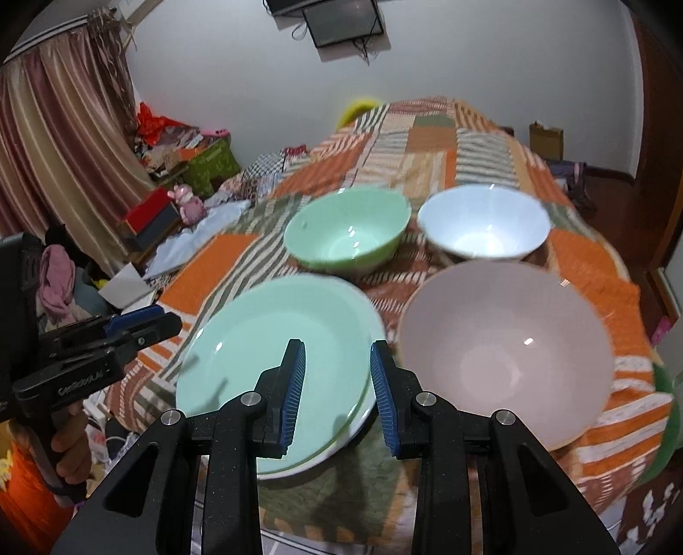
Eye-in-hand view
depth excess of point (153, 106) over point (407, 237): 45 inches
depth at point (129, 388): 10 inches
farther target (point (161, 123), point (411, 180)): point (161, 123)
